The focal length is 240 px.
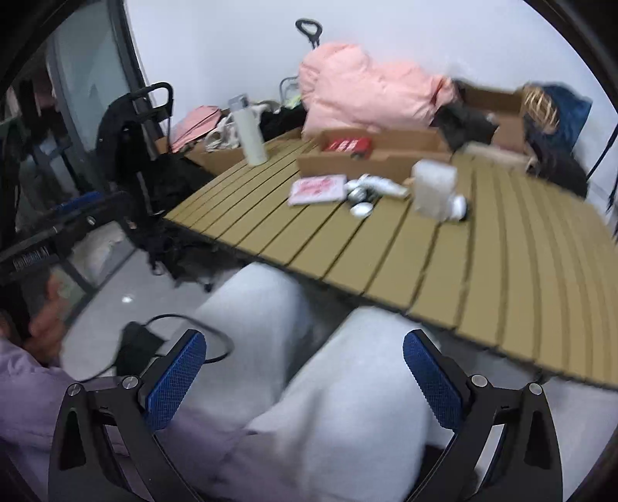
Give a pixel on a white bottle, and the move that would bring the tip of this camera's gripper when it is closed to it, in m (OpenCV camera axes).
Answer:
(250, 131), offset (-0.157, -0.403, 0.461)

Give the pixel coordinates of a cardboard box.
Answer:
(386, 162)

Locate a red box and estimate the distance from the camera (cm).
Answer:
[348,145], 54.0 cm

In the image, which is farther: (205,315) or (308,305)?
(308,305)

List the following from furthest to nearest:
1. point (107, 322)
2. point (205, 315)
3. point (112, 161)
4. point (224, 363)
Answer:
1. point (107, 322)
2. point (112, 161)
3. point (205, 315)
4. point (224, 363)

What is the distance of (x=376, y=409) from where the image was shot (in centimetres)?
17.3

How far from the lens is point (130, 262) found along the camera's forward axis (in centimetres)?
142.3

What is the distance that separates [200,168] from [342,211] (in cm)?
82.4

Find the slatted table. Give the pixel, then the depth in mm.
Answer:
[502, 270], 243 mm

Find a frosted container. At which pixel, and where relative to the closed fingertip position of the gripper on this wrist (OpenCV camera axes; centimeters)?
[433, 189], offset (18.6, -14.0, 17.0)

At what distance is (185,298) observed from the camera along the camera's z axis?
1024 mm

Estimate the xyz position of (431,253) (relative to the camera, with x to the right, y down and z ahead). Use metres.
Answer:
(0.174, -0.011, 0.296)

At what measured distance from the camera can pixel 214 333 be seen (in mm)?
271

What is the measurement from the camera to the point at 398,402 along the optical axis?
0.583ft

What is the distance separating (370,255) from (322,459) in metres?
0.26

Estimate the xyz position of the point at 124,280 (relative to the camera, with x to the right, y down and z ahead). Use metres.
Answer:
(-1.228, 0.134, 1.274)

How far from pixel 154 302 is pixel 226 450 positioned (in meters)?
1.17

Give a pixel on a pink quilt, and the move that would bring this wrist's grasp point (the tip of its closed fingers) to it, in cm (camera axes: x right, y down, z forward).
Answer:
(363, 93), offset (16.4, -51.2, 40.7)

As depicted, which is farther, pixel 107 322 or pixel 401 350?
pixel 107 322

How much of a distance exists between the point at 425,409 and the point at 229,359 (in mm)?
227

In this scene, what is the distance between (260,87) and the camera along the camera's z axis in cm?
117.4

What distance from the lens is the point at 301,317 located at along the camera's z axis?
35.1 centimetres

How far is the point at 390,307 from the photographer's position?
256 mm
